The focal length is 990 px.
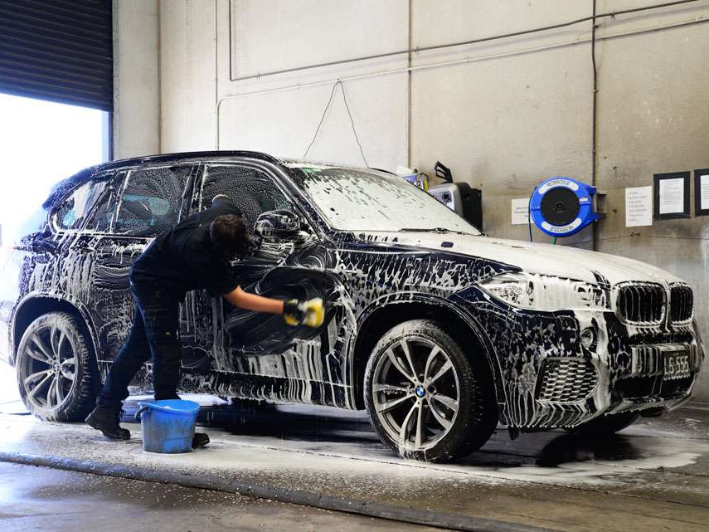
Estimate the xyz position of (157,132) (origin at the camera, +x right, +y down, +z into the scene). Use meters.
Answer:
(-2.65, -1.80, 13.31)

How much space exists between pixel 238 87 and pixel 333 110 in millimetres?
1639

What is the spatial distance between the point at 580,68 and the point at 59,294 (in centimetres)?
534

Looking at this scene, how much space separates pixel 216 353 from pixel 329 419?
1710mm

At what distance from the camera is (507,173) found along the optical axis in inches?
388

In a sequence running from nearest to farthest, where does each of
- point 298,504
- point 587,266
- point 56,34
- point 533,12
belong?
point 298,504, point 587,266, point 533,12, point 56,34

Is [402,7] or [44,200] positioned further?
[402,7]

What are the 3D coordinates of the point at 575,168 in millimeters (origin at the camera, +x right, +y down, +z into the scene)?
(2111, -933, 9424)

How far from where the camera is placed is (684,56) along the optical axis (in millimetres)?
8795

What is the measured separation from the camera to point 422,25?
1064 cm

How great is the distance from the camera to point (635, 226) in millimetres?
9028

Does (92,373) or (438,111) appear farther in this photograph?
(438,111)

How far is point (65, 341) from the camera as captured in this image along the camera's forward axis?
22.6ft

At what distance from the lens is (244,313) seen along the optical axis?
6.00m

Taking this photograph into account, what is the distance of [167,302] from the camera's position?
5.96 m

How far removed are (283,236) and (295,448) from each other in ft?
4.27

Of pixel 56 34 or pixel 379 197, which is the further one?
pixel 56 34

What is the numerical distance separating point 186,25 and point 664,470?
9.61 meters

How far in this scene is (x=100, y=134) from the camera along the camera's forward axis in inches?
513

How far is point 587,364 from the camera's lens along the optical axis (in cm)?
499

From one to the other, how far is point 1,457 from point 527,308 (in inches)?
121

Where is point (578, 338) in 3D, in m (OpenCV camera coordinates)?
(1.13, 0.36, 4.97)

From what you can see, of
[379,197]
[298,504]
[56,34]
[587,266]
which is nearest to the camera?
[298,504]
